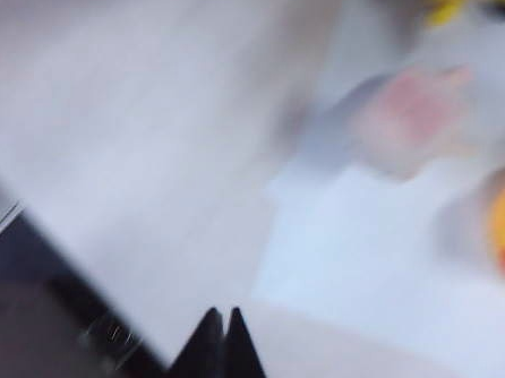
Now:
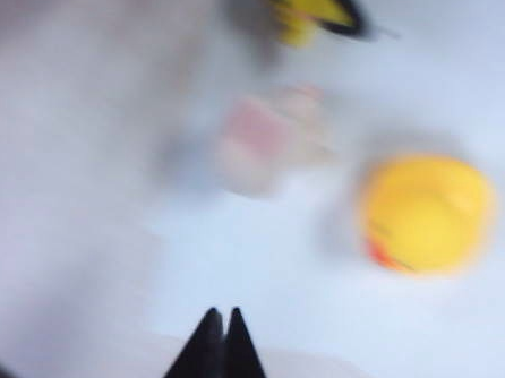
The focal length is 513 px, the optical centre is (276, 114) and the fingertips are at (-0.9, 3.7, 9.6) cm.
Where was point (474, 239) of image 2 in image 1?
out of view
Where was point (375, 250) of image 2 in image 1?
out of view
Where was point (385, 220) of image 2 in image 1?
out of view
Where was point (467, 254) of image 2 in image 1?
out of view
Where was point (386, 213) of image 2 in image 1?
out of view
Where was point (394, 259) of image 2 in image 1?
out of view
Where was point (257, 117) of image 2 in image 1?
[411, 93]
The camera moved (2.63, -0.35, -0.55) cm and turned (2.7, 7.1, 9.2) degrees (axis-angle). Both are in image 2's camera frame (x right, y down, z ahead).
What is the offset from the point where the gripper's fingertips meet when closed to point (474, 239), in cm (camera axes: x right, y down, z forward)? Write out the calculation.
Same point in image 1: out of view, so can't triangulate
Depth ~ 17.8 cm
Right of the camera = (x - centre x) * depth / focal length = (474 - 276) * 17.8 / 513 = 6.9 cm
Down from the camera = (y - centre y) * depth / focal length = (239 - 114) * 17.8 / 513 = 4.3 cm
From the fingertips = (right, down, depth) - fingertips = (6.9, 4.3, 17.8) - (-0.9, 3.7, 9.6) = (7.8, 0.6, 8.2) cm
If I closed now, would that point be between the fingertips? no
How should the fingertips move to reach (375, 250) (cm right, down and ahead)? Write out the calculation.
Same point in image 1: out of view, so can't triangulate
Depth ~ 18.0 cm
Right of the camera = (x - centre x) * depth / focal length = (375 - 276) * 18.0 / 513 = 3.5 cm
Down from the camera = (y - centre y) * depth / focal length = (250 - 114) * 18.0 / 513 = 4.8 cm
From the fingertips = (right, down, depth) - fingertips = (3.5, 4.8, 18.0) - (-0.9, 3.7, 9.6) = (4.4, 1.1, 8.4) cm
If I closed now, would that point be between the fingertips? no
